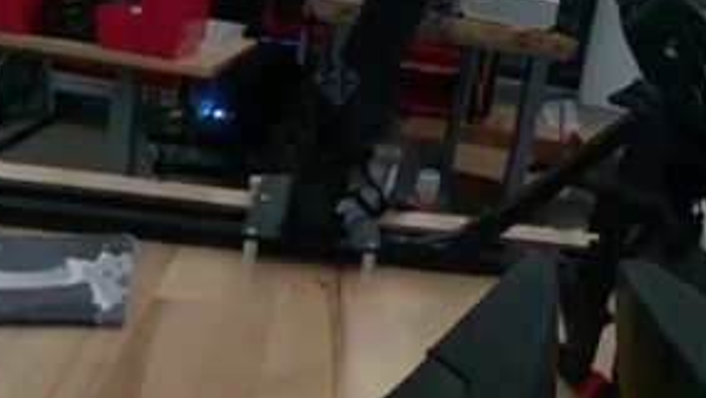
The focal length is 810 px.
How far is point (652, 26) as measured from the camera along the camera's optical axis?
49.6 cm

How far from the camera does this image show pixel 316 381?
1.924 feet

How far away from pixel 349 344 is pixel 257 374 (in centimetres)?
8.5

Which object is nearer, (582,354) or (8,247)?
(582,354)

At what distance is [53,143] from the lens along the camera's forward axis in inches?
151.56

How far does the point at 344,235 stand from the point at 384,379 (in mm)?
239

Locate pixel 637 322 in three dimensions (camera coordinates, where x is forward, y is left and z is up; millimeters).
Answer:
(90, -33, -14)

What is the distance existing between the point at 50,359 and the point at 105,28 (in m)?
1.90

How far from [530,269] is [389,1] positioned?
0.61 metres

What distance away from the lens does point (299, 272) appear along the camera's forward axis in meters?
0.80

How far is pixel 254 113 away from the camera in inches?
131.05

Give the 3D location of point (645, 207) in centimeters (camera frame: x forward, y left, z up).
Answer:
(51.6, -19.5, -0.6)

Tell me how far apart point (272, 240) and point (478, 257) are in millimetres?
210

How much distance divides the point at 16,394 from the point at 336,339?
217 mm

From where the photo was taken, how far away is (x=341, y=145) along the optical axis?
75.1 cm

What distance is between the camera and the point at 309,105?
755 mm

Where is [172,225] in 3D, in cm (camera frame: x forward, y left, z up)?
(82.0, 16.5, -2.4)

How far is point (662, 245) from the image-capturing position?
20.36 inches

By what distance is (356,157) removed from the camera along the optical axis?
0.77 m
